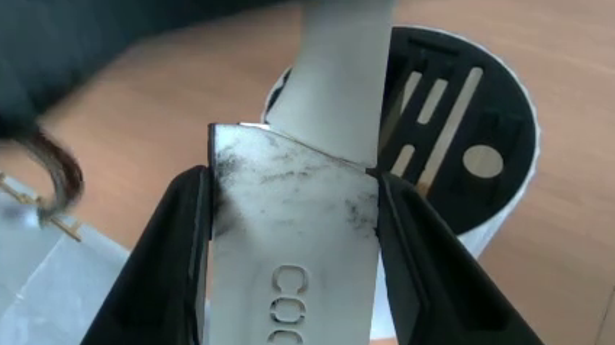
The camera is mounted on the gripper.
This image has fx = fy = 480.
please estimate depth for the holder near (466, 126)
A rough figure will do.
Answer: 29 cm
Say how far the holder near (466, 126) is from the point at (531, 309). A rough figure will do.
Answer: 22 cm
Which is closer to the camera if you compare the point at (102, 157) and the point at (531, 309)?
Answer: the point at (531, 309)
Camera-to-point at (258, 289) range? A rough figure will do.
Answer: 15 cm
Could you figure out which of the point at (113, 190) and the point at (21, 261) is farther away?
Answer: the point at (21, 261)
